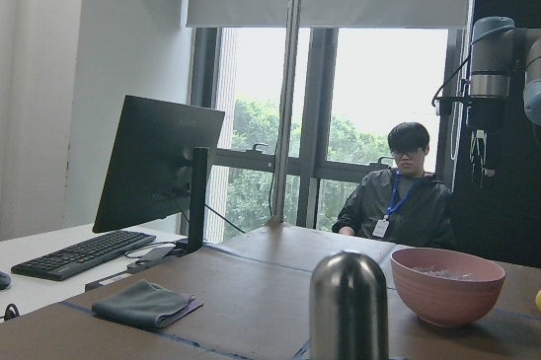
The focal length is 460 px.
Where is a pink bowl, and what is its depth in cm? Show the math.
Location: (457, 289)
Opposite edges: (393, 277), (497, 298)
Apparent size = sqrt((497 - 393)^2 + (298 - 277)^2) = 106 px
True size: about 16.7 cm
Depth = focal length * true size / apparent size = 460 * 16.7 / 106 = 72.5 cm
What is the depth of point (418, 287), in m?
0.74
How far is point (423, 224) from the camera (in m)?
2.16
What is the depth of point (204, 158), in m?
1.26
